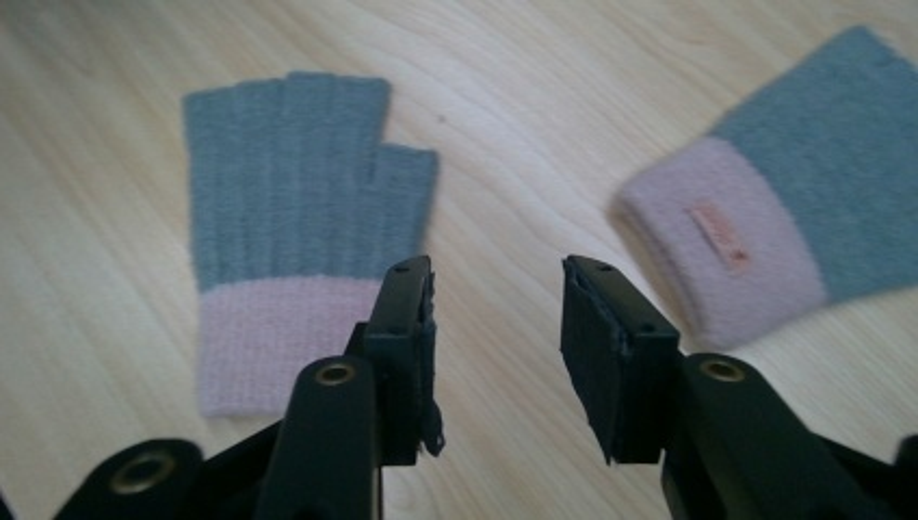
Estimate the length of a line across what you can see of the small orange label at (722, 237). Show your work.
True size ≈ 3.1 cm
Opposite edges: (699, 201), (743, 268)
Size in pixels = √((743 − 699)² + (268 − 201)²) = 80 px
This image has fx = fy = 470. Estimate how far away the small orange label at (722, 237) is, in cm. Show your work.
Distance from the camera = focal length × true size ÷ size in pixels = 470 × 3.1 ÷ 80 = 18.2 cm
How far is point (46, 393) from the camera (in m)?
0.191
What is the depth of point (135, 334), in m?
0.197
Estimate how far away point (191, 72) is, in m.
0.226
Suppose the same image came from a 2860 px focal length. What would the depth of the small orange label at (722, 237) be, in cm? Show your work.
Distance from the camera = focal length × true size ÷ size in pixels = 2860 × 3.1 ÷ 80 = 110.8 cm
